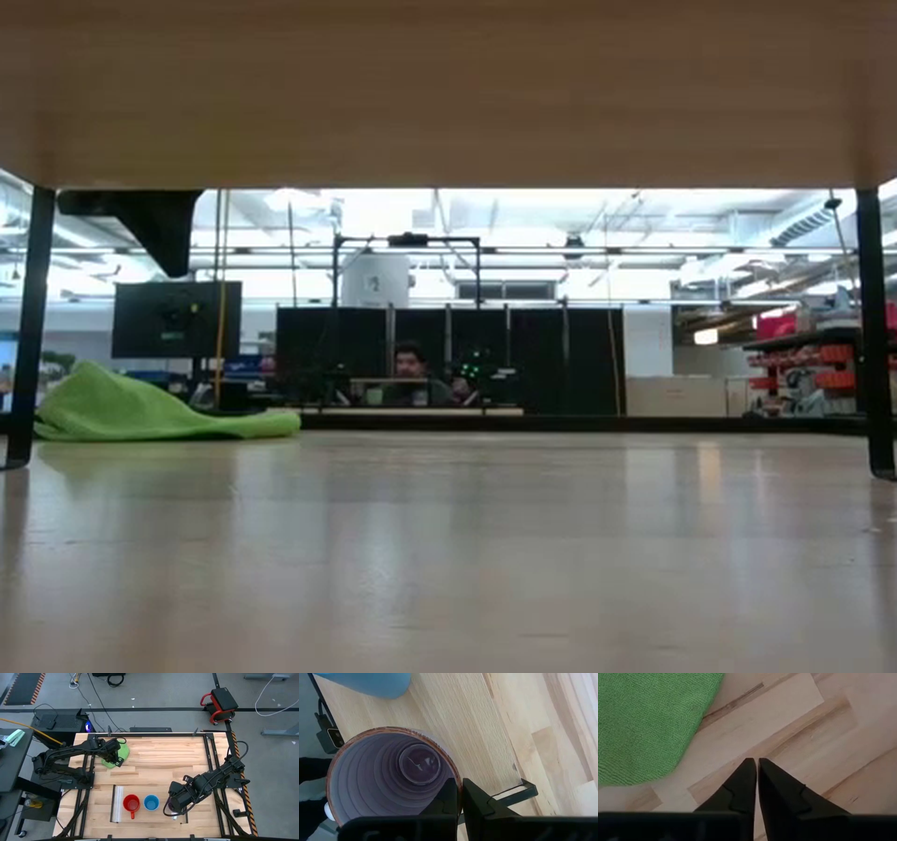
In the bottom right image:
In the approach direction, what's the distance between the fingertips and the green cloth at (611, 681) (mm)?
It's 103 mm.
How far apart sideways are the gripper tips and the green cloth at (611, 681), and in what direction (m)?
Estimate: 0.12 m to the left.
